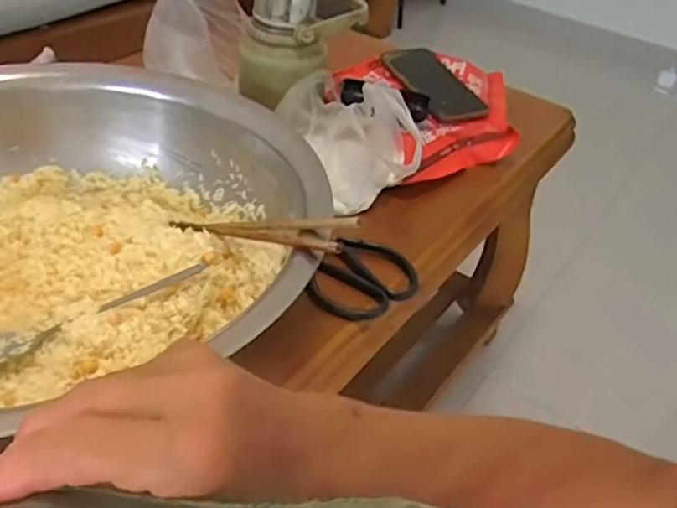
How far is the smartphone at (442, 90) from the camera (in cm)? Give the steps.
Edge pixels: (396, 49), (470, 120)
True size across the view ≈ 13.0 cm
Apparent size = √((470 - 396)² + (120 - 49)²) = 103 px
Focal length ≈ 640 px
Distance from the camera = focal length × true size / apparent size = 640 × 13.0 / 103 = 80.8 cm
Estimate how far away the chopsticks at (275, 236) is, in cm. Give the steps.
Edge pixels: (169, 225), (358, 225)
True size across the view ≈ 14.2 cm
Apparent size = 358 - 169 = 189 px
Distance from the camera = focal length × true size / apparent size = 640 × 14.2 / 189 = 48.1 cm
